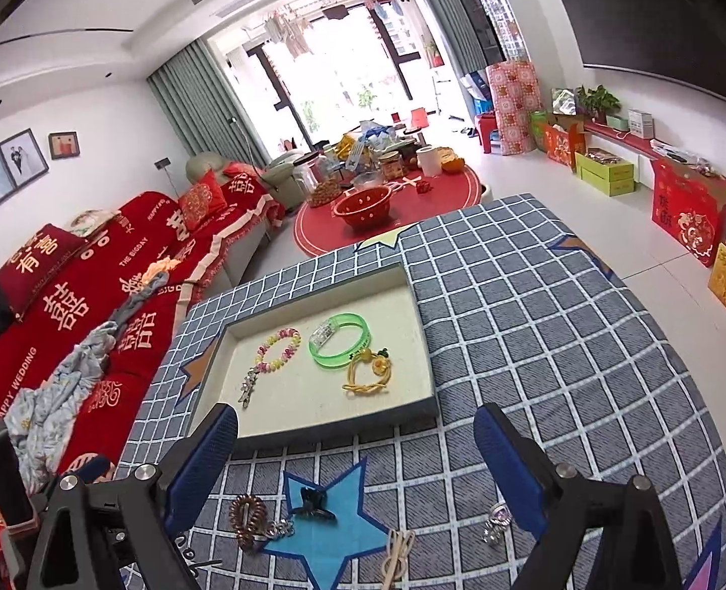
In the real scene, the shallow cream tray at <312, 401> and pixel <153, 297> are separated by 123.7 cm, point to point.
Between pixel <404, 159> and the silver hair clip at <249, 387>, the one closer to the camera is the silver hair clip at <249, 387>.
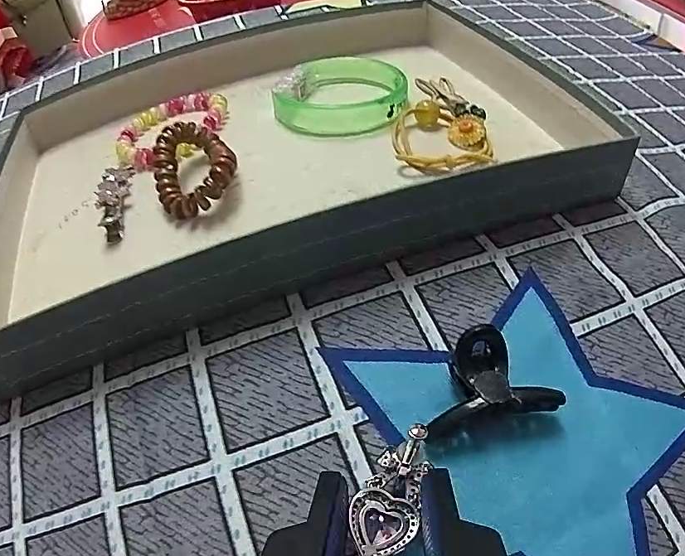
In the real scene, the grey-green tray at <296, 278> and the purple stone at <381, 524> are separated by 9.2 cm, point to point.
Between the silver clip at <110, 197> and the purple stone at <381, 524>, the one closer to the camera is the purple stone.
